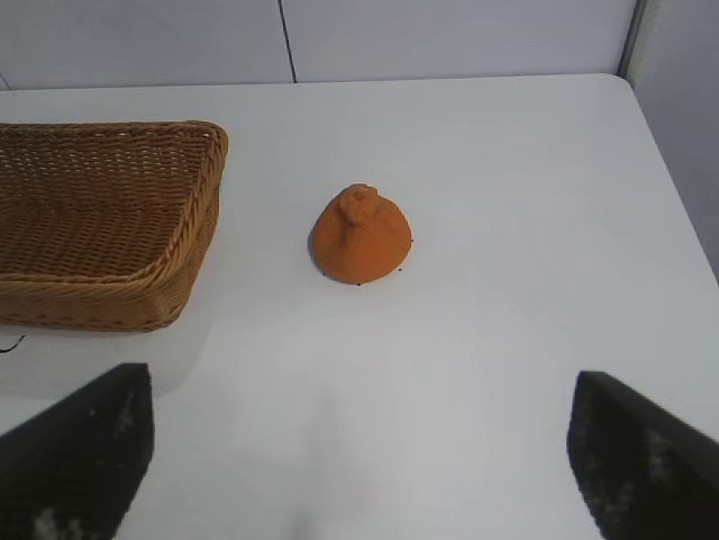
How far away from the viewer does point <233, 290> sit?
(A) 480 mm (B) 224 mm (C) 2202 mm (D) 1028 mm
A
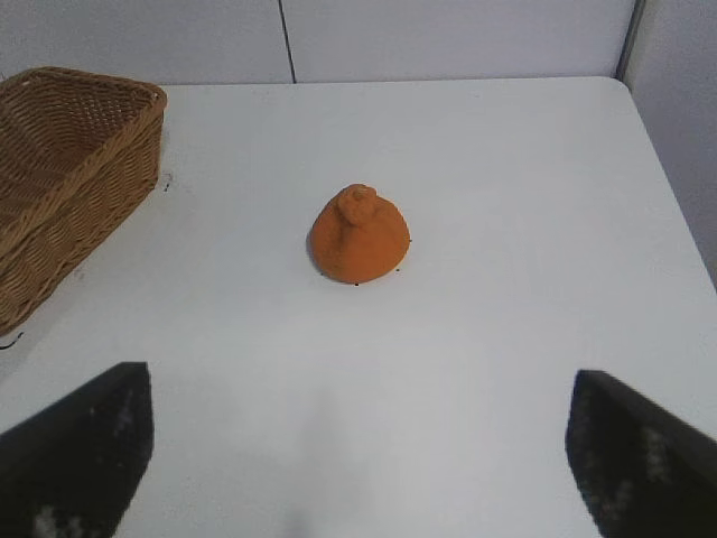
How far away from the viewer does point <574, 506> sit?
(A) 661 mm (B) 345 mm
B
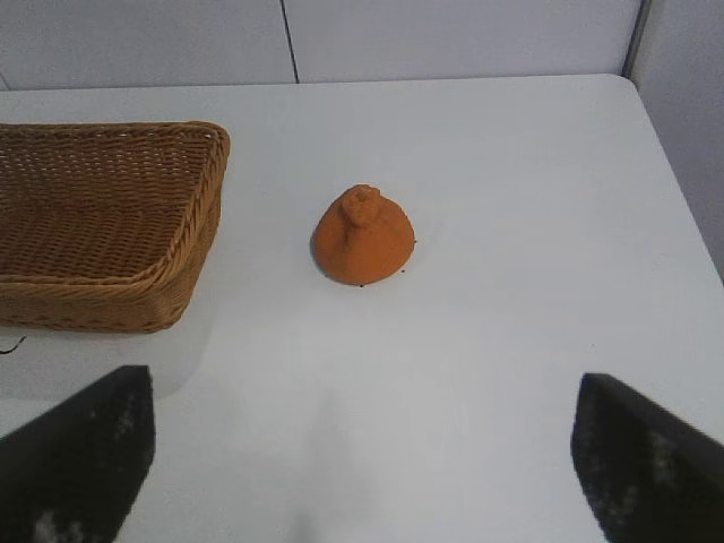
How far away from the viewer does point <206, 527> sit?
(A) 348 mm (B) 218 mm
A
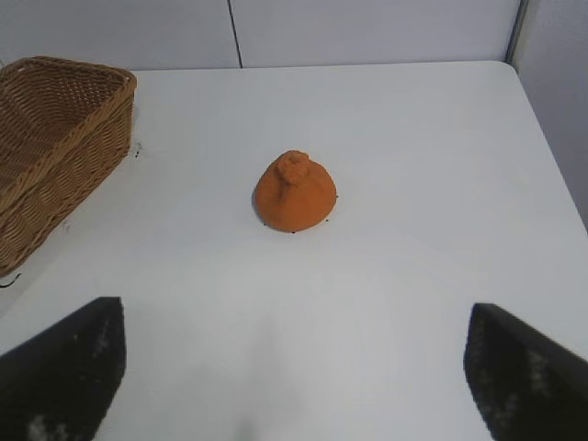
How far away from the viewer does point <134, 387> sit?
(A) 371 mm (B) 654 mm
A
